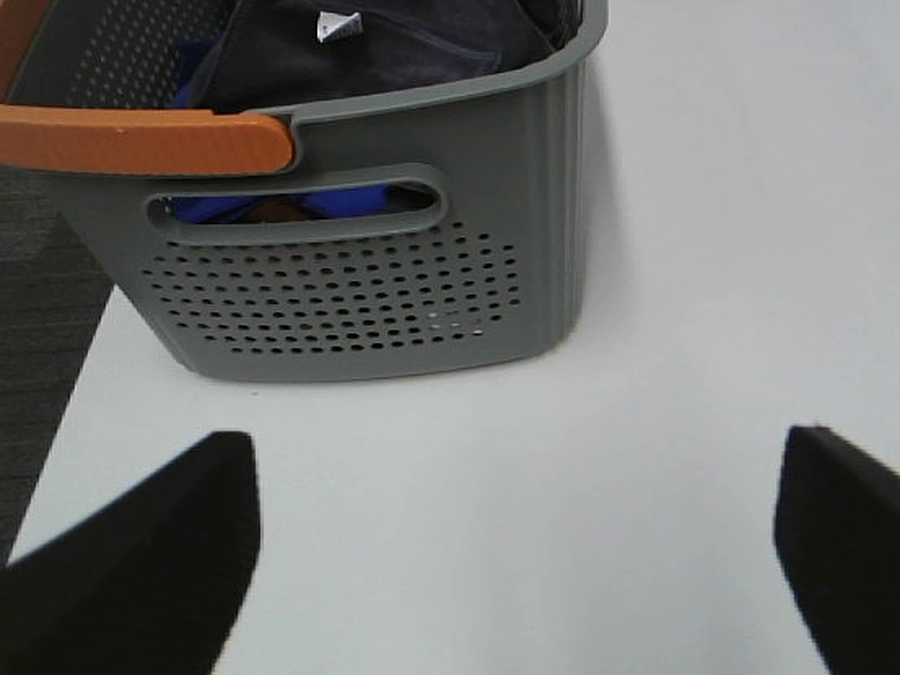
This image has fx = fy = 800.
Aiming the tool tip at the orange handle at [139, 140] without moving forward requires 134 millimetres to the left and 14 millimetres up.
Aiming the tool tip at the dark charcoal towel at [381, 10] without moving forward requires 76 millimetres to the left and 49 millimetres up.
The gripper's remaining advance to be level with the grey perforated basket at [350, 288] is 248 millimetres.
The fingertips would draw even with the orange handle at [139, 140] after a forward move of 192 millimetres.
Projected onto the approach axis, the distance from the fingertips to the dark charcoal towel at [381, 10] comes to 410 millimetres.
With respect to the gripper tips, the lateral displacement of the grey perforated basket at [350, 288] is 74 millimetres to the left.
